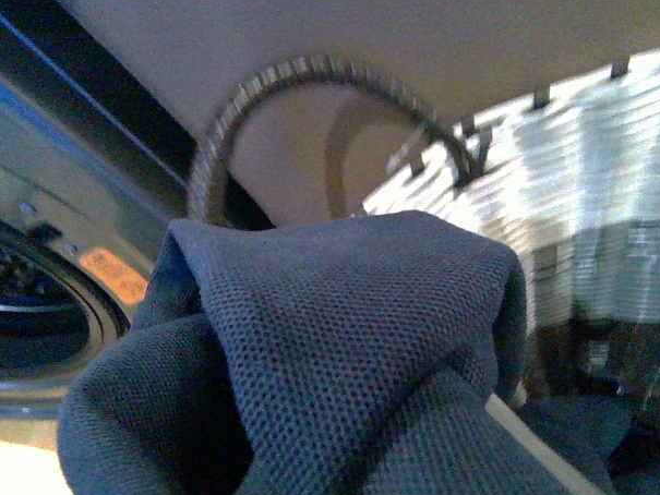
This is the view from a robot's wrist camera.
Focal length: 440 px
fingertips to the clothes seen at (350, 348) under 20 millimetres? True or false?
False.
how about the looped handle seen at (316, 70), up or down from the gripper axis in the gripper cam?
up
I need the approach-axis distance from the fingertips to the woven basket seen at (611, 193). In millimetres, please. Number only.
159
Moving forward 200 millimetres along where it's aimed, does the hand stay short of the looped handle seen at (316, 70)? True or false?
False.
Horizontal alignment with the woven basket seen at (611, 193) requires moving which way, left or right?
right
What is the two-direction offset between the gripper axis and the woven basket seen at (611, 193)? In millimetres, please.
145 right, then 32 down
